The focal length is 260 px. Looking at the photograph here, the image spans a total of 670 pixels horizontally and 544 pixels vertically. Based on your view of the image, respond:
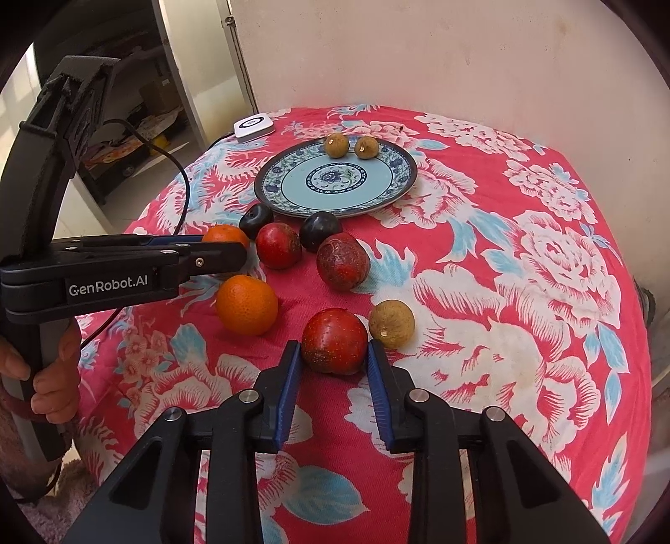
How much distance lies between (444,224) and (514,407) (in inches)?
5.38

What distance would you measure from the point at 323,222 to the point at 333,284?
4.3cm

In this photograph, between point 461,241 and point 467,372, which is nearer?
point 467,372

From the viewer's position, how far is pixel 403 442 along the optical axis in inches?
2.57

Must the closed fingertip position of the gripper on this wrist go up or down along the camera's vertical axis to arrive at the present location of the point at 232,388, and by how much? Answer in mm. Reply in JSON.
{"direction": "down", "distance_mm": 23}

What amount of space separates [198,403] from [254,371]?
1.64 inches

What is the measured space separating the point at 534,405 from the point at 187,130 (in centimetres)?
326.5

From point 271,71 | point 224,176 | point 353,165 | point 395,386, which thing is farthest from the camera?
point 271,71

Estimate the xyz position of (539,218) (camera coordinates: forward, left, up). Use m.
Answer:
(0.177, -0.188, 0.059)

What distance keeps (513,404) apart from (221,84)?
69.35 inches

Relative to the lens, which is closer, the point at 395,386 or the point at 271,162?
the point at 395,386

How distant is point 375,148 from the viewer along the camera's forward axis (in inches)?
9.06

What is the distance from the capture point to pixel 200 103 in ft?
3.455

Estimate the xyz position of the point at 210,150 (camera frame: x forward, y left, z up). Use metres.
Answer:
(0.334, 0.198, 0.207)

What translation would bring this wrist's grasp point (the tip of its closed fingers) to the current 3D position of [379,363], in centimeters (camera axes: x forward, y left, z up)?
(-3.0, -1.6, 0.4)

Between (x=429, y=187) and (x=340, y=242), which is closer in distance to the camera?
(x=340, y=242)

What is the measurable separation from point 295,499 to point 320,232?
0.152m

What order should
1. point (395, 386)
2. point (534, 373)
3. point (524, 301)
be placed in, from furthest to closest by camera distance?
point (524, 301) → point (534, 373) → point (395, 386)

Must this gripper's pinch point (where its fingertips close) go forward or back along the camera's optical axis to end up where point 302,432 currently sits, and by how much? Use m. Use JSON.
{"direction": "back", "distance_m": 0.018}

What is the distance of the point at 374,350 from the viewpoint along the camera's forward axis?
0.357ft

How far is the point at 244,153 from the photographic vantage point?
29.8cm

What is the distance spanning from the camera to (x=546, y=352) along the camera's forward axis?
112 mm

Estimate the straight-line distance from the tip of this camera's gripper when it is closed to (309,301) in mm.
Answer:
40

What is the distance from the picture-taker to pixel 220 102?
114.9 centimetres

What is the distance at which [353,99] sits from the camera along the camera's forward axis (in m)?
0.346

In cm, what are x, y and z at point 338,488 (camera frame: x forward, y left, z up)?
(9.2, -0.2, -9.7)

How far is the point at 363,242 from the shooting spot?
175 mm
